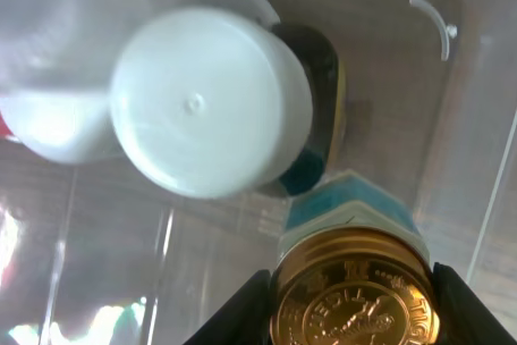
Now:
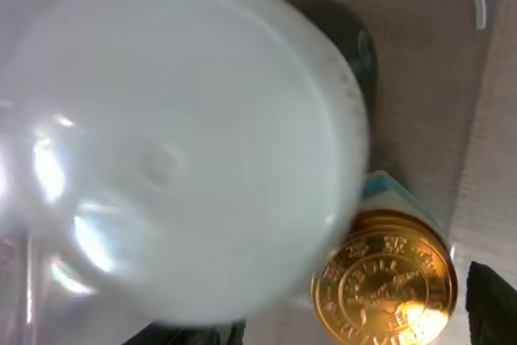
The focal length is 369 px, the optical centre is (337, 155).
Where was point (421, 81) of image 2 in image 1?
[397, 103]
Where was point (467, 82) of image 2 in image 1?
[435, 104]
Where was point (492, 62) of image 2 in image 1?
[455, 88]
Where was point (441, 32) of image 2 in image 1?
[413, 63]
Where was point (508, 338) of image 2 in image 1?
on the gripper
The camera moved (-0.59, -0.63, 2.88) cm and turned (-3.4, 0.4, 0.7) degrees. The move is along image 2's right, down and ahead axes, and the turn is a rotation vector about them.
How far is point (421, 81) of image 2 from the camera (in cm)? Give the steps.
Match in image 1: (397, 103)
Lens distortion: small
Corrected for the turn = (397, 103) rotated by (3.4, -0.4, -0.7) degrees = (394, 80)
Disparity in x = 394 - 421 = -27 px
Pixels from centre = 394 - 337 = 57 px
Depth = (focal length * move right - pixels from centre * move ahead) / disparity = (369 * (-0.59) - 57 * 2.88) / (-27) = (-217.71 - 164.16) / (-27) = -381.87 / (-27) = 14.1 cm
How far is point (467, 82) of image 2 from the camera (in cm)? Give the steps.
Match in image 1: (435, 104)
Lens distortion: small
Corrected for the turn = (435, 104) rotated by (3.4, -0.4, -0.7) degrees = (432, 80)
Disparity in x = 432 - 467 = -35 px
Pixels from centre = 432 - 337 = 95 px
Depth = (focal length * move right - pixels from centre * move ahead) / disparity = (369 * (-0.59) - 95 * 2.88) / (-35) = (-217.71 - 273.6) / (-35) = -491.31 / (-35) = 14.0 cm
